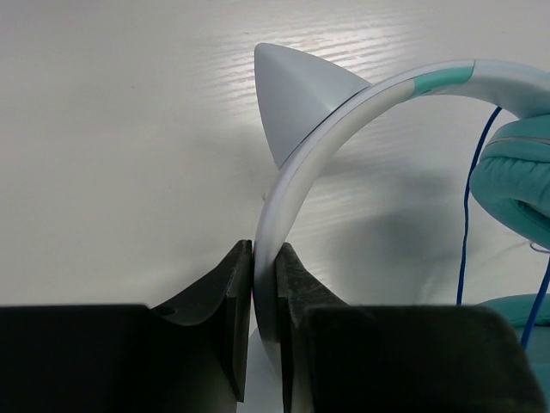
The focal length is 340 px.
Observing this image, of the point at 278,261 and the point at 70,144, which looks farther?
the point at 70,144

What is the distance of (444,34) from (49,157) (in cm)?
26.1

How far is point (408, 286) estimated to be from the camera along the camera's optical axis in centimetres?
23.4

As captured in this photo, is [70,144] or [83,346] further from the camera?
[70,144]

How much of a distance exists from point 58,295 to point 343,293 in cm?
17.7

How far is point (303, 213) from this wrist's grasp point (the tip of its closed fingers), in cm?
7.4

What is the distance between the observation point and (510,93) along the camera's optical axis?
0.128 meters

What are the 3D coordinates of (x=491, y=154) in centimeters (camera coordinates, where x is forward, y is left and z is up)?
(14.6, -9.4, 2.5)

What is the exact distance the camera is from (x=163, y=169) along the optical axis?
20.3 centimetres

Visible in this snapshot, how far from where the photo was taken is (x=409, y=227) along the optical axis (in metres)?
0.230

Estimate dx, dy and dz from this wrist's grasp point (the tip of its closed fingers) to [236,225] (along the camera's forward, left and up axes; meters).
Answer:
(0.063, 0.020, 0.007)

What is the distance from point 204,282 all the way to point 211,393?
33mm

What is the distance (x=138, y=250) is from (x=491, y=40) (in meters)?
0.272

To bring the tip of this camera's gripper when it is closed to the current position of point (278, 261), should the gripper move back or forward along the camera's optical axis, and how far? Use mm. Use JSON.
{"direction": "back", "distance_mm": 31}

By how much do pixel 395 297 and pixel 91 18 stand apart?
0.843 ft

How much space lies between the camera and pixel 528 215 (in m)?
0.143

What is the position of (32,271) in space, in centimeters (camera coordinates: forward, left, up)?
(19.5, 14.4, -3.5)

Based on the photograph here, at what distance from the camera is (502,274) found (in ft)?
0.803

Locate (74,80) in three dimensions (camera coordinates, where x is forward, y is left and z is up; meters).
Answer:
(0.191, 0.117, 0.075)

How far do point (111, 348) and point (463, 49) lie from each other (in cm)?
27.0

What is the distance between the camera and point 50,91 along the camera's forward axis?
7.46 inches

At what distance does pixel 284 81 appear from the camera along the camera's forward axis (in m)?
0.133

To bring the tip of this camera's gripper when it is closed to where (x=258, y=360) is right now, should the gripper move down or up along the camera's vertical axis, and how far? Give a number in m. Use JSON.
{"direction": "down", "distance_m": 0.084}

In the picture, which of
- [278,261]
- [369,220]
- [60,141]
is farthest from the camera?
[369,220]

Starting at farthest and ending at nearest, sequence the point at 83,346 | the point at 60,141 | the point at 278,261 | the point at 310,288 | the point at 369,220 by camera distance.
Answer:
1. the point at 369,220
2. the point at 60,141
3. the point at 278,261
4. the point at 310,288
5. the point at 83,346

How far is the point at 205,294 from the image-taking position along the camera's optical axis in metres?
0.086

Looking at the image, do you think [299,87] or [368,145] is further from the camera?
[368,145]
